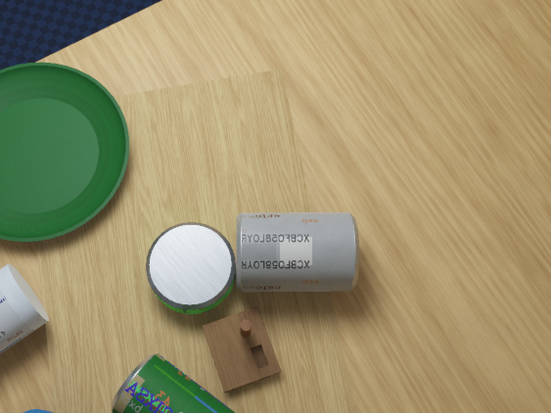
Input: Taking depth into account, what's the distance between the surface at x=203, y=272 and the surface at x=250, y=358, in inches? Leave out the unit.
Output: 3.6
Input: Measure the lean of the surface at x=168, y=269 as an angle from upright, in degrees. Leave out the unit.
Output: 90
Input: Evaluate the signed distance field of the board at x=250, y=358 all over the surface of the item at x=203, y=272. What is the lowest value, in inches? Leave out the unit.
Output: 0.5
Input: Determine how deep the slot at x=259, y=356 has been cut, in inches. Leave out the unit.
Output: 0.3
